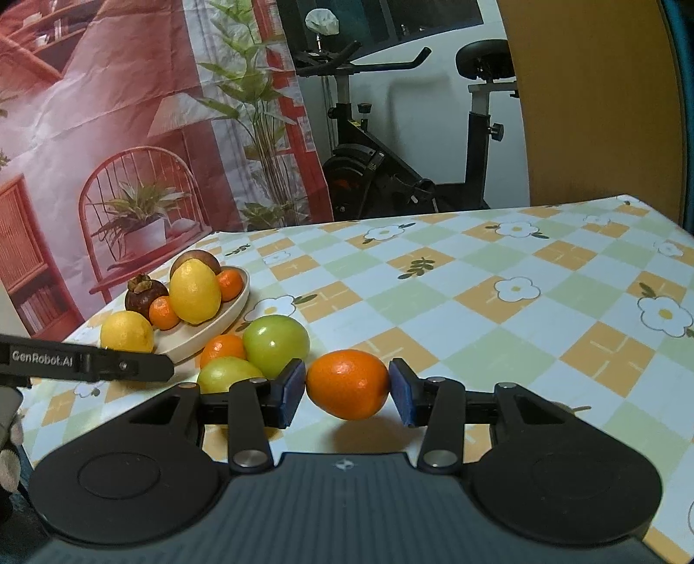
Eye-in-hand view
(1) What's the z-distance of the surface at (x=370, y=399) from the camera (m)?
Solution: It's about 0.127 metres away.
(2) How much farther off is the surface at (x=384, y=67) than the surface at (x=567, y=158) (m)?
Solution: By about 0.676 metres.
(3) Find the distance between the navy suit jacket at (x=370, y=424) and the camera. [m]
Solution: I'd need a view that shows the navy suit jacket, and this one doesn't.
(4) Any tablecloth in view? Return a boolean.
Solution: true
